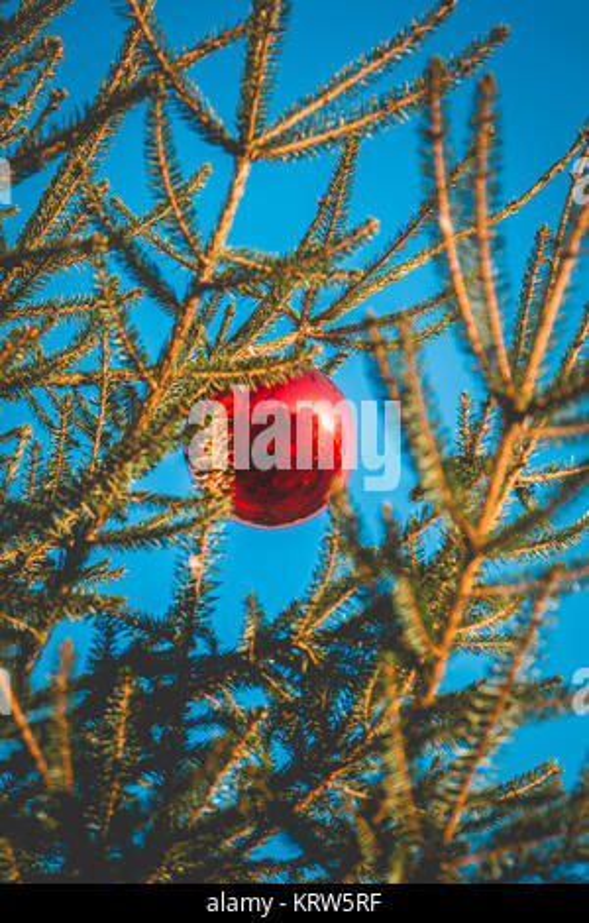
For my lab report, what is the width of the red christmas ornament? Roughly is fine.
7 cm
